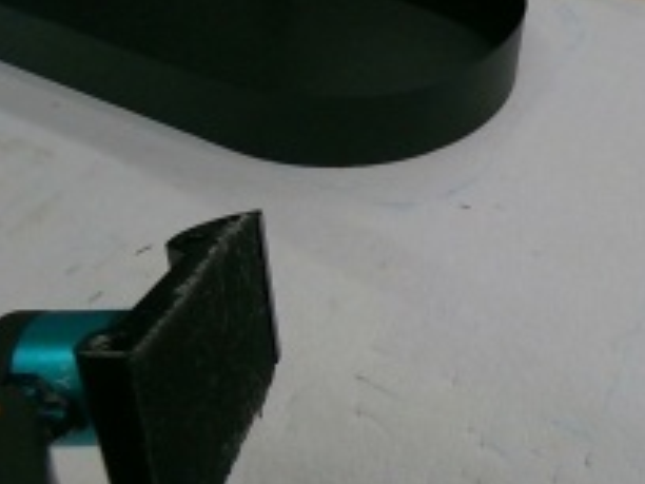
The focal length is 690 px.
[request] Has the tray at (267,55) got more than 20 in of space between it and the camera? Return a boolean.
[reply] False
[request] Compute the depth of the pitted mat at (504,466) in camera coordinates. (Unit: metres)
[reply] 0.165 m.
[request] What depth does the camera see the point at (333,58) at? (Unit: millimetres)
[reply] 309 mm.
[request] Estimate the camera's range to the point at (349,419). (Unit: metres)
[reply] 0.180 m.
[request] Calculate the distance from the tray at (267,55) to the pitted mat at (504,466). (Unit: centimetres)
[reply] 21.2 cm.
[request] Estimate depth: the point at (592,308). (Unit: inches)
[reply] 7.8 in.
